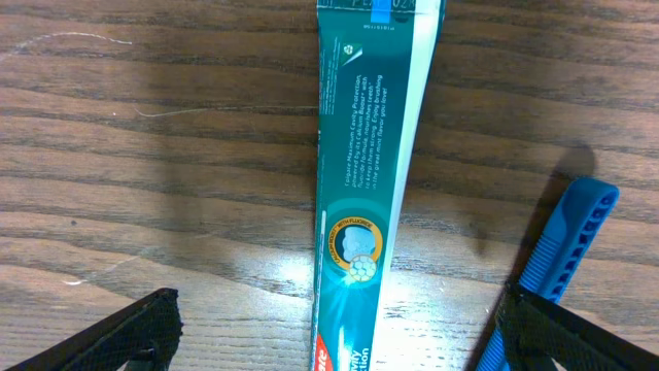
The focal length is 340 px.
Input: What's the range from the camera to the blue razor?
Output: 92 mm
Input: Lateral shift needed to align the end effector with the blue razor?
Output: right by 72 mm
